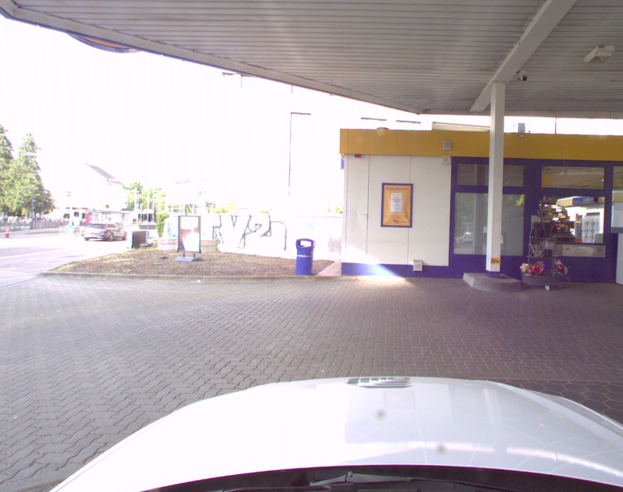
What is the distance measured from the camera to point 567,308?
19.8 feet

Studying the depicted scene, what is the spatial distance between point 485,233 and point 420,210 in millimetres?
1679

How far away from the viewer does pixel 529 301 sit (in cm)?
643

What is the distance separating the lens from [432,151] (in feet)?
28.8

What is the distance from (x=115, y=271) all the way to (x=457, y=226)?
954cm

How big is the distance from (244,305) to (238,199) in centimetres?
3408

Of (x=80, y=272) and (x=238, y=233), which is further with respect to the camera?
(x=238, y=233)

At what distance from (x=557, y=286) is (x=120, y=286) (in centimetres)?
1018

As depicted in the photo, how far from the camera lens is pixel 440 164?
29.1ft

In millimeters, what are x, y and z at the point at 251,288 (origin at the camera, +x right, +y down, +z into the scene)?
(-1247, 920, 8952)

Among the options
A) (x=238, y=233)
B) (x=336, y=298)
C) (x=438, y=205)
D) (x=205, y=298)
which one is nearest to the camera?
(x=336, y=298)

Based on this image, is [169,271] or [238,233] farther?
[238,233]

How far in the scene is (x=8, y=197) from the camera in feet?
231

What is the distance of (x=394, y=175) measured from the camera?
357 inches

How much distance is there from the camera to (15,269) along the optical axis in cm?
1549

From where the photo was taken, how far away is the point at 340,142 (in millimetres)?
9193

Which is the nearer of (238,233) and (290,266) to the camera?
(290,266)

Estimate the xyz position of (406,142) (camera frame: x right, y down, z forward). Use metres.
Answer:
(2.30, -2.44, 8.90)

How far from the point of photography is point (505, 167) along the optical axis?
28.2 feet

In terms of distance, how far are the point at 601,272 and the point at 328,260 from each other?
28.8 feet

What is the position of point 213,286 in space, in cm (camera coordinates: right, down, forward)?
(-218, 91, 945)

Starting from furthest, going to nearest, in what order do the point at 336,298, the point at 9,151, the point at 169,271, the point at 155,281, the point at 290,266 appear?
the point at 9,151 → the point at 290,266 → the point at 169,271 → the point at 155,281 → the point at 336,298

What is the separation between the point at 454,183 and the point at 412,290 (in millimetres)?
2958
